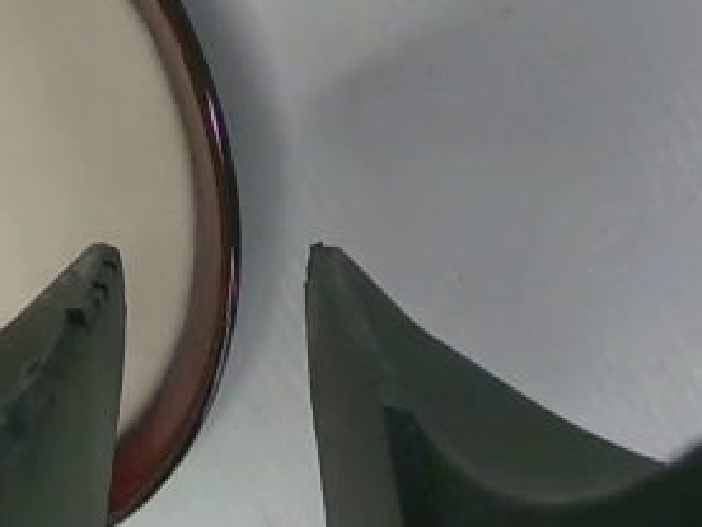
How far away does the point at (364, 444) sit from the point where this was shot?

roughly 94 millimeters

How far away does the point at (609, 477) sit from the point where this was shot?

roughly 72 millimeters

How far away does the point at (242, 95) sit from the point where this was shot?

roughly 218 millimeters

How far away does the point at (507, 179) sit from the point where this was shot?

roughly 204 millimeters

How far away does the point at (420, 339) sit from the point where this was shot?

roughly 109 millimeters

